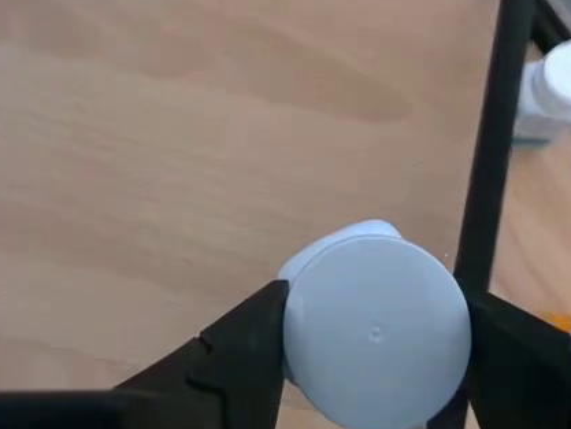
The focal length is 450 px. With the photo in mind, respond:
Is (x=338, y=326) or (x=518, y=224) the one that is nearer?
(x=338, y=326)

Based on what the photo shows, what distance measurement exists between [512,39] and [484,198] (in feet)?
0.194

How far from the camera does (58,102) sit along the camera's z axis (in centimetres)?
19.4

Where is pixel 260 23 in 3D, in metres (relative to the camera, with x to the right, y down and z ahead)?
(-0.010, -0.082, 0.193)

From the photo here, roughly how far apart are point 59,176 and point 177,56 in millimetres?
68

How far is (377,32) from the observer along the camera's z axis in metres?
0.188

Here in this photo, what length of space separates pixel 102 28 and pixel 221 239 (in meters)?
0.105

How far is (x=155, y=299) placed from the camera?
0.177 m

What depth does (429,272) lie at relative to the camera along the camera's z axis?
0.088m

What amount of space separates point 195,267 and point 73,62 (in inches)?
4.02

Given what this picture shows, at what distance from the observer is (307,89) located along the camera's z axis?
18.7cm

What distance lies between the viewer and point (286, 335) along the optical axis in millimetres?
91

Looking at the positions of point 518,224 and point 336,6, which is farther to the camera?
point 518,224

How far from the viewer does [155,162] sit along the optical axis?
18.6cm

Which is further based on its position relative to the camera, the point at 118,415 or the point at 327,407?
the point at 327,407

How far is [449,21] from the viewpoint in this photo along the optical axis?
7.31 inches

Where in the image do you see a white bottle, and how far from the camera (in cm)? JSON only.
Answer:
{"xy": [560, 88], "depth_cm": 24.7}

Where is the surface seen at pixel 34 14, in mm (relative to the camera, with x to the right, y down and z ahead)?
(-106, -86, 202)
